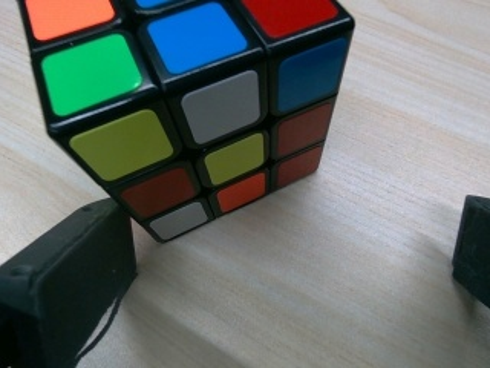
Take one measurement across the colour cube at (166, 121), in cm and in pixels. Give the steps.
Physical size ≈ 5.6 cm
Edge pixels: (45, 121), (329, 121)
Apparent size = 329 − 45 = 284 px
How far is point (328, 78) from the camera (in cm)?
6.5
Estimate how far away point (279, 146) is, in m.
0.078
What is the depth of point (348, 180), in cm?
11.2
